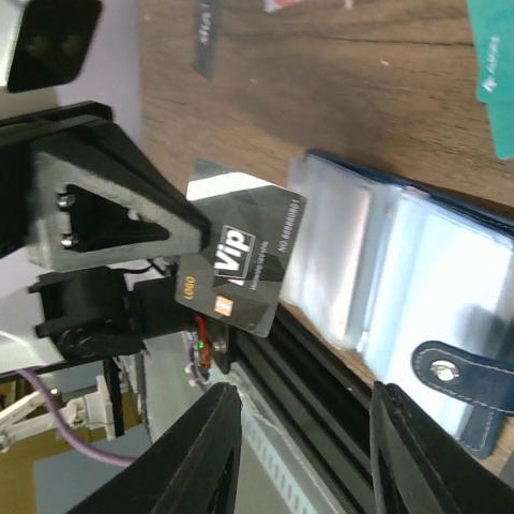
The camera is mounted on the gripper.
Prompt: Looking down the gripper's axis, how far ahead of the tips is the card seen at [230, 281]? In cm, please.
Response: 11.2 cm

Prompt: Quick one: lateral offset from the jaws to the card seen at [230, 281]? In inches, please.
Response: 1.5 in to the left

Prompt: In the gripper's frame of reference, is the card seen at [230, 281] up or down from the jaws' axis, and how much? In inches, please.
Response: 1.1 in down

